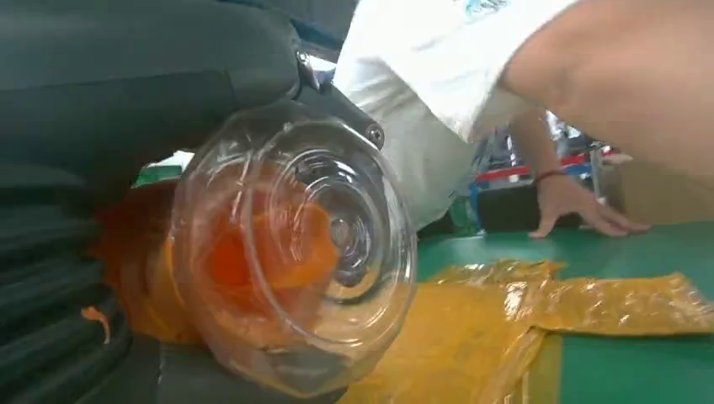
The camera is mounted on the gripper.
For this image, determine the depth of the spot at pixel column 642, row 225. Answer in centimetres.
Approximately 57.0 centimetres.
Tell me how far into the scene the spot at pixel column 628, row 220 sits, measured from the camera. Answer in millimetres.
Approximately 589 millimetres.
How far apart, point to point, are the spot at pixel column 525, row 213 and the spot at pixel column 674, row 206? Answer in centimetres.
Approximately 23.7 centimetres.
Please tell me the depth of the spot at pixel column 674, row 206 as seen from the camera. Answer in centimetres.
Approximately 58.1 centimetres.
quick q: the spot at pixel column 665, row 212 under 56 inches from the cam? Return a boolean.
True
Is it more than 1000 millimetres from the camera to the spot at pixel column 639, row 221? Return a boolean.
False
